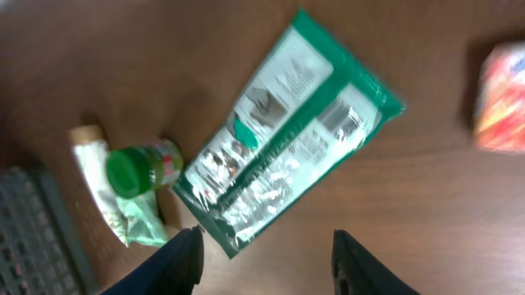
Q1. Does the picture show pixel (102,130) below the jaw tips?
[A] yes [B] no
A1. B

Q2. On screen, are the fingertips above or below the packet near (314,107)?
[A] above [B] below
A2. B

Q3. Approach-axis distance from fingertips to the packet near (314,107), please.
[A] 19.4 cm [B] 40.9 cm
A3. A

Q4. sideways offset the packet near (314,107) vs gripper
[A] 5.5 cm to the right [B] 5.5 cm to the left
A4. A

